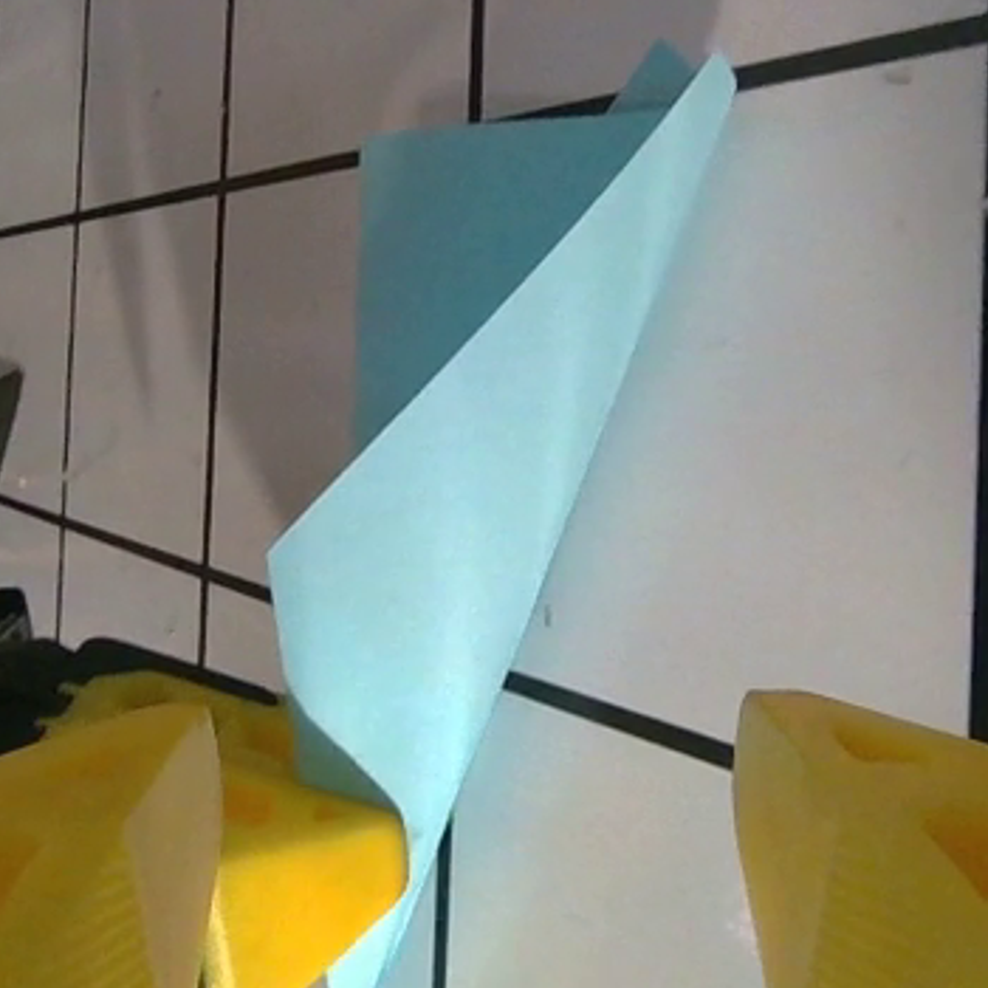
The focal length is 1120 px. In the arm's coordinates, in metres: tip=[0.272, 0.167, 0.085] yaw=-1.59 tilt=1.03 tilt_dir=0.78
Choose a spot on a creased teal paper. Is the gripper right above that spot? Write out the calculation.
Creased teal paper: at (517, 241)
Spot straight below the gripper: (927, 673)
Offset right in the picture ≈ -0.067 m
Offset up in the picture ≈ 0.071 m
Picture right, in the arm's axes = (cos(yaw), sin(yaw)) = (cos(-1.59), sin(-1.59)) = (-0.019, -1.000)
Picture up, in the arm's axes = (-sin(yaw), cos(yaw)) = (1.000, -0.019)
Move = offset right · picture right + offset up · picture up = -0.067 · (-0.019, -1.000) + 0.071 · (1.000, -0.019) = (0.072, 0.066) m
New position = tip + move = (0.272, 0.167) + (0.072, 0.066) = (0.344, 0.233) m
Length of the move = √(0.072² + 0.066²) = 0.098 m
Lined up (within 0.02 m)? 0.098 ≥ 0.02, so no
